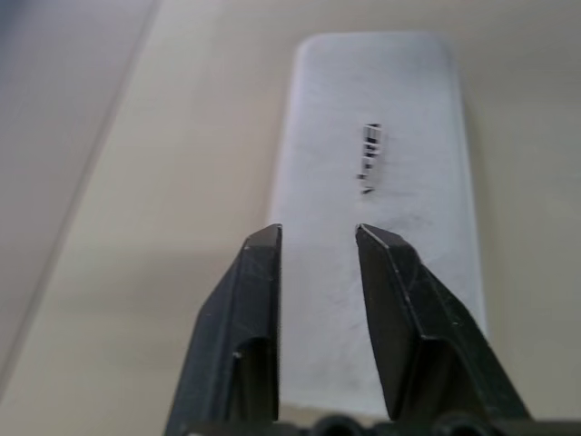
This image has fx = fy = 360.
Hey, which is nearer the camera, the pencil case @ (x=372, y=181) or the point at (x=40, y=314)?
The pencil case @ (x=372, y=181), by the look of it.
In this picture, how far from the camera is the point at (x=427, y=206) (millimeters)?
Roughly 135 millimeters from the viewpoint.
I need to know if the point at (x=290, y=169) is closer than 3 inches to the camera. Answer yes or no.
No
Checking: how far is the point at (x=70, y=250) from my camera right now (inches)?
The camera is 6.9 inches from the point at (x=70, y=250).
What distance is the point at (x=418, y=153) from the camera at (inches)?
Its depth is about 5.7 inches.
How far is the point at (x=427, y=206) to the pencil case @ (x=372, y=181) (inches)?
~0.9 inches
